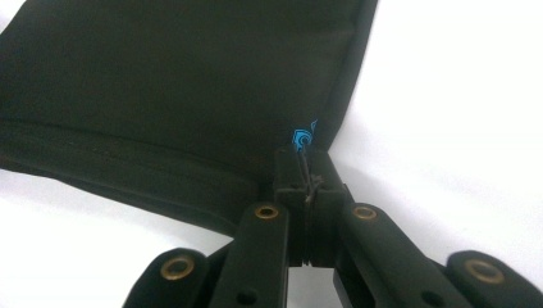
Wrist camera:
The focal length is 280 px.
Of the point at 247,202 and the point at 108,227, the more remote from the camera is the point at 108,227.
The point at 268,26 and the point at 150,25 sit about 70 mm from each other.
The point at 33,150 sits 141 mm from the camera.
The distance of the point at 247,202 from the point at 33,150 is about 116 mm.
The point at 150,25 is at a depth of 164 mm.
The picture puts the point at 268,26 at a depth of 158 mm.
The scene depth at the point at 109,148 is 140 mm.
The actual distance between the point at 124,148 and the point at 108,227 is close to 41 mm.
